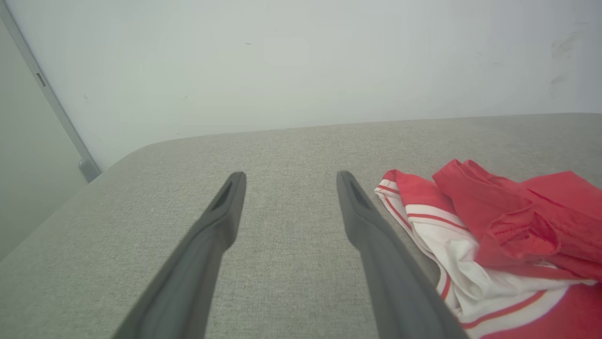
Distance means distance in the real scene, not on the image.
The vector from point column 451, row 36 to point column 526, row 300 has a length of 631 mm.
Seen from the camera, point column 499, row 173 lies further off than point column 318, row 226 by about 43 mm.
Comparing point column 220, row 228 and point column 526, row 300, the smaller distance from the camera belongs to point column 220, row 228.
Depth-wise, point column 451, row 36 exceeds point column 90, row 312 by 379 mm.
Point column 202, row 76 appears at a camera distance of 628 mm.
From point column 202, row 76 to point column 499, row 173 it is 679 mm.
